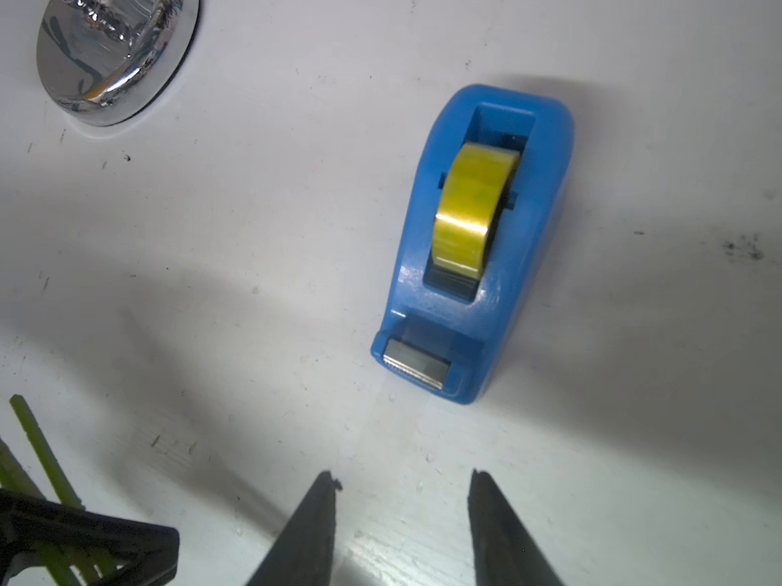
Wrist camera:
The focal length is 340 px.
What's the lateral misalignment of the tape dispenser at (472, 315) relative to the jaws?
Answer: 26 mm right, roughly.
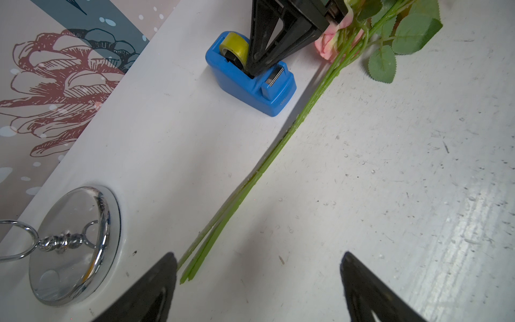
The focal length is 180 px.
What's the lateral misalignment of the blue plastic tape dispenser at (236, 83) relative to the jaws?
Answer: 24 mm left, roughly.
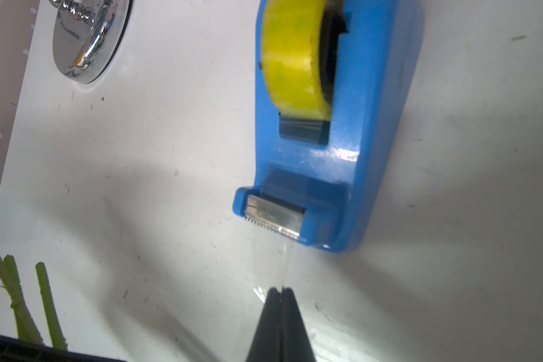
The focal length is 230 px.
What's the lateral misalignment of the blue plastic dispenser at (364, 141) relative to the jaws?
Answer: 28 mm right, roughly.
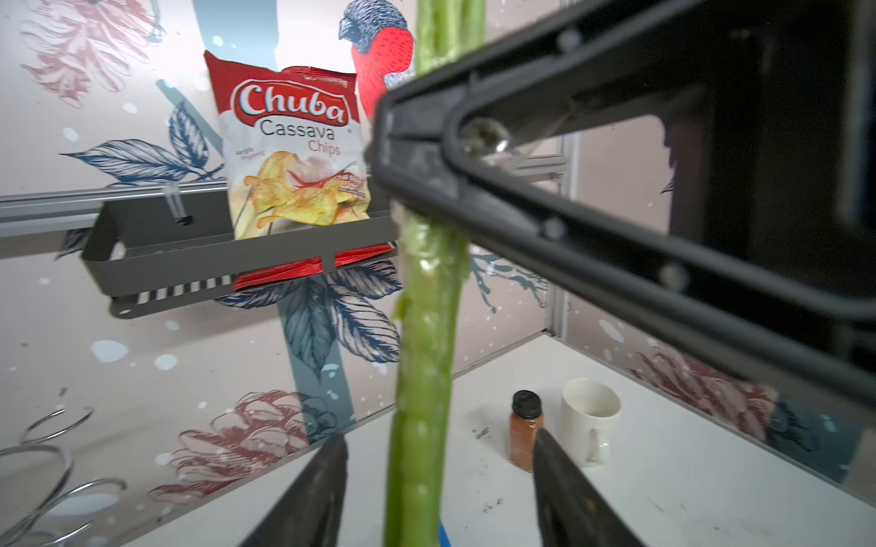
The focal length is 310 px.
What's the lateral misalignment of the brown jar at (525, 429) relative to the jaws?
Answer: 129 mm right, roughly.
